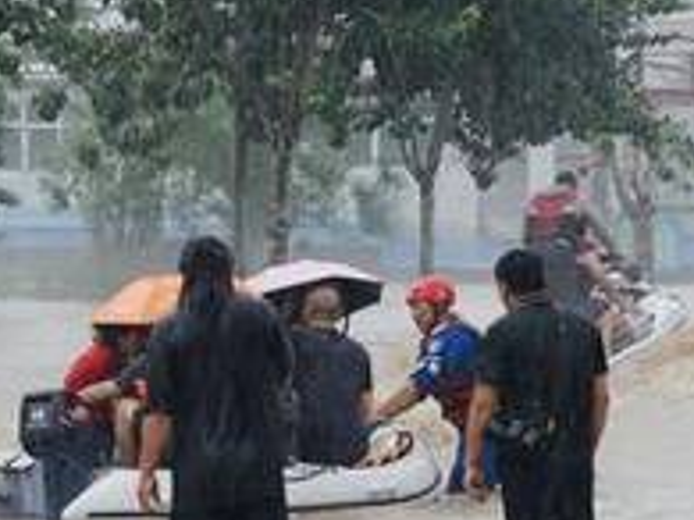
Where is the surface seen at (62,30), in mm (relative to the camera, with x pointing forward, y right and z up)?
(41799, -3480, 2816)

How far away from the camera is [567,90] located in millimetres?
49833

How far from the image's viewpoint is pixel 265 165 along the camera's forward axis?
7722 centimetres

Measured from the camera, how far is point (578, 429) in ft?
49.6

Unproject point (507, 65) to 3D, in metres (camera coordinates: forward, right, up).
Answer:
(47.18, 2.17, 2.65)

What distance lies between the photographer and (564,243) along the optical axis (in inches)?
1201

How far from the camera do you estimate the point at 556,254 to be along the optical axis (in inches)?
1196

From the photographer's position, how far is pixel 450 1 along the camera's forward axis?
44106mm

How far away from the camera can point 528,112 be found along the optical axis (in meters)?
50.3

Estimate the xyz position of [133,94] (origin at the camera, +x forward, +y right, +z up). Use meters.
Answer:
(46.01, -2.87, 2.23)

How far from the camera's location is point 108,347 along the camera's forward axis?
18.3 meters

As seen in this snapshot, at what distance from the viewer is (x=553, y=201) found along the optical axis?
3131 centimetres
